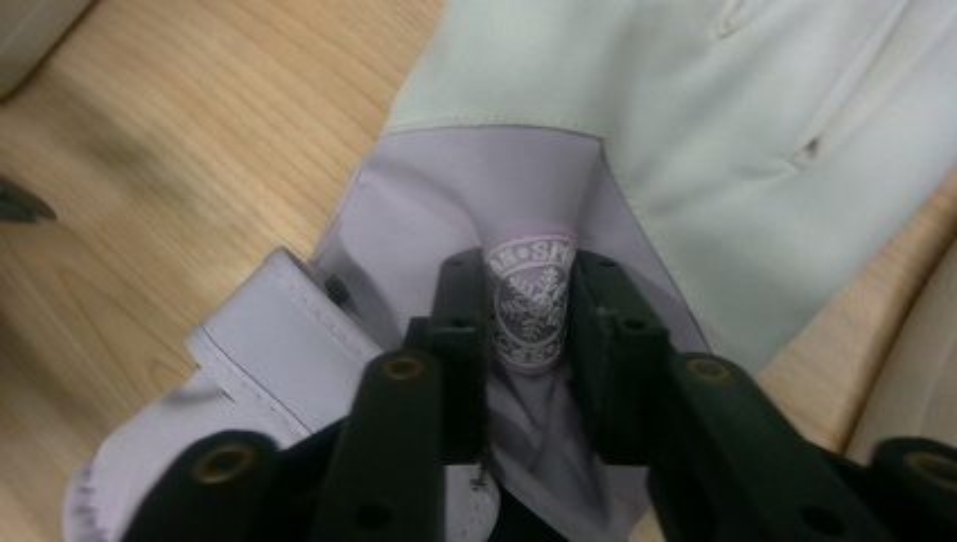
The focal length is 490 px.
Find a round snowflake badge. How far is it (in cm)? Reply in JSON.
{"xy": [531, 306], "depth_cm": 9.5}
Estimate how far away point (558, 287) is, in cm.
9.6
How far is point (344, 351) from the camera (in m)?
0.084
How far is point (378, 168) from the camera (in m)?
0.107
